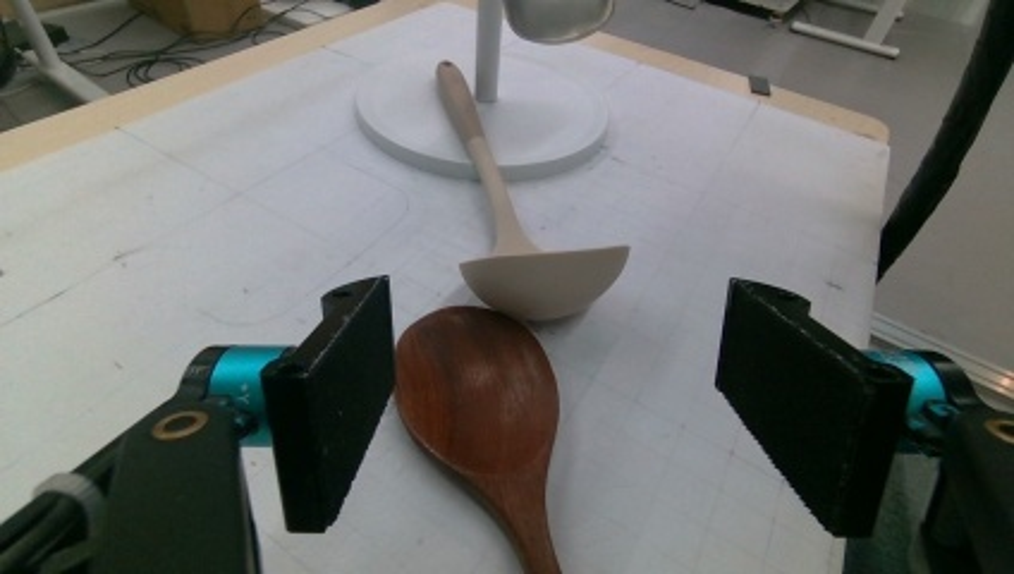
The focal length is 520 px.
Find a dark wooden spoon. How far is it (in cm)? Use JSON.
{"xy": [477, 395], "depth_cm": 24.1}
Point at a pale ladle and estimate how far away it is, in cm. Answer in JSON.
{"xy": [536, 283], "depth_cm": 24.0}
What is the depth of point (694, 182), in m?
0.394
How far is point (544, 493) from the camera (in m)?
0.202
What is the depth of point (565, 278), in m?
0.241
